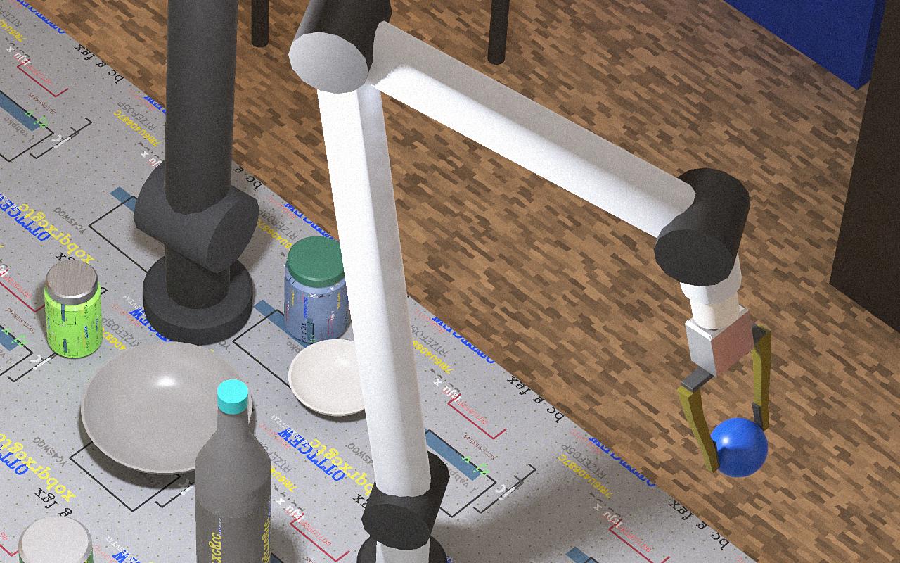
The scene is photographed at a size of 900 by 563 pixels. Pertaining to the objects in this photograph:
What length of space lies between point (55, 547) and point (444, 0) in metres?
2.199

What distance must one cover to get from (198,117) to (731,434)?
67.9cm

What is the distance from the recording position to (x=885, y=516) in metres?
4.605

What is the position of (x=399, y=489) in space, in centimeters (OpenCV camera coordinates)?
(-5.1, 20.6, 320.8)

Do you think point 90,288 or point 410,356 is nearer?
point 410,356

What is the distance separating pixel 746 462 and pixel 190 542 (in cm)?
65.4

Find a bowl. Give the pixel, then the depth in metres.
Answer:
(156,405), 3.500 metres

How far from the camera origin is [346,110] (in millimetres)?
2836

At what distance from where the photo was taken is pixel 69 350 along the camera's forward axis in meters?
3.528

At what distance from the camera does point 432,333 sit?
3.593 meters

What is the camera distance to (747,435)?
9.996ft

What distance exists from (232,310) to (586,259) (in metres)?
1.428

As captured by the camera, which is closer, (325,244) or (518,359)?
(325,244)

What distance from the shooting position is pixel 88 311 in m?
3.489

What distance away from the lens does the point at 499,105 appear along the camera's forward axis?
110.45 inches

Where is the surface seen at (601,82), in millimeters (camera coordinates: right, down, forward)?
(242, -317, 5165)

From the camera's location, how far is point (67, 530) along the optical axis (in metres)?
3.249
